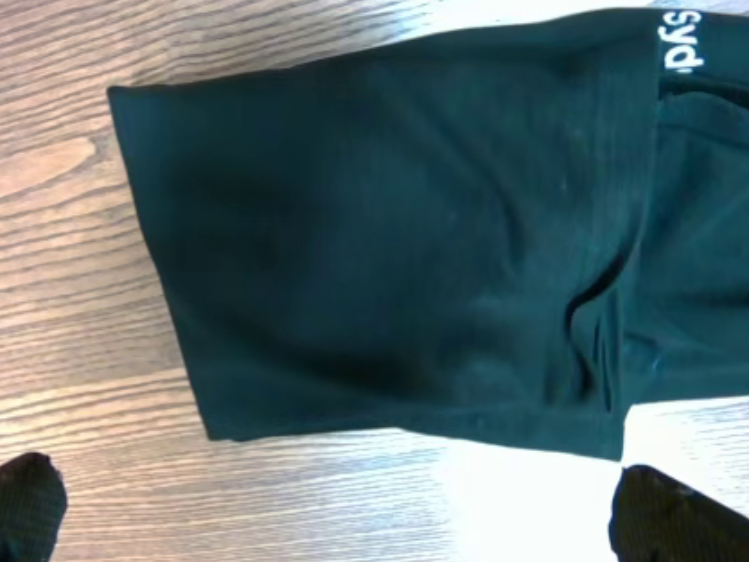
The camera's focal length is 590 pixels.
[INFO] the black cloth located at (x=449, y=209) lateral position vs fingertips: 5 cm to the right.
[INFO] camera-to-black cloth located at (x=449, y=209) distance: 25 cm.
